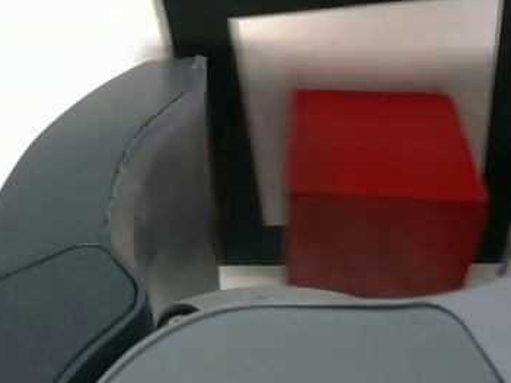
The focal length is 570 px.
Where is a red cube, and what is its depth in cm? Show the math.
Location: (386, 194)
Opposite edges: (288, 192), (485, 197)
Size in pixels = sqrt((485 - 288)^2 + (197 - 192)^2) = 197 px
Actual size: about 3.9 cm
Distance from the camera = focal length * actual size / size in pixels = 570 * 3.9 / 197 = 11.3 cm
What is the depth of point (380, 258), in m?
0.120
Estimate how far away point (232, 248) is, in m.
0.186
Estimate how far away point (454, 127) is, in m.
0.131
